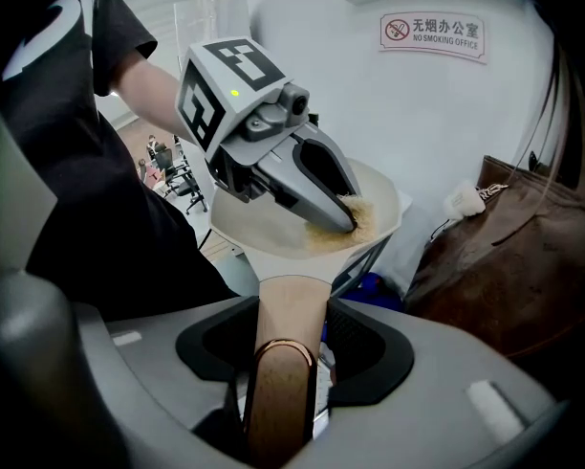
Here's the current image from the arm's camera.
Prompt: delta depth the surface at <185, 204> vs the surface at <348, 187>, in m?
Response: Around 2.448 metres, I think.

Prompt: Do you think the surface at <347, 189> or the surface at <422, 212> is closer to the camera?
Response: That would be the surface at <347, 189>.

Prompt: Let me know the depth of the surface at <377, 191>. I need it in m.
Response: I'd estimate 0.238 metres.

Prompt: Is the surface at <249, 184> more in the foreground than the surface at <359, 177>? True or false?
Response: True

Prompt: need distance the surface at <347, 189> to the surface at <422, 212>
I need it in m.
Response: Approximately 0.344 metres.

